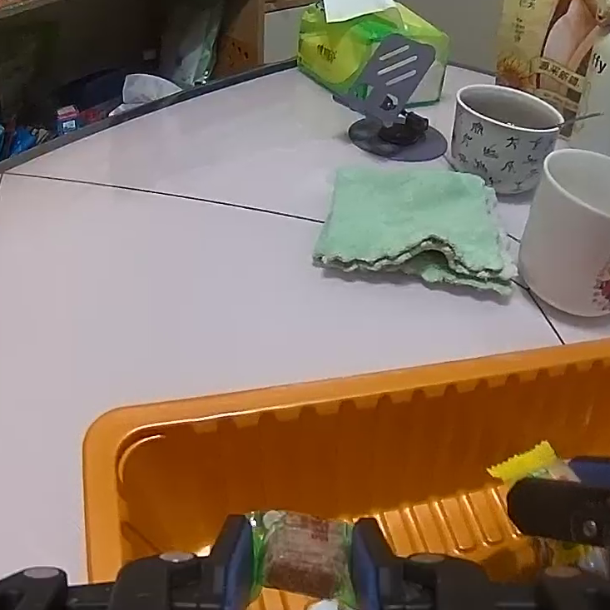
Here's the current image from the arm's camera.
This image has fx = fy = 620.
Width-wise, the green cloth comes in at 4.6 inches.
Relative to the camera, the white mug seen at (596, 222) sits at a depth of 12.3 inches.
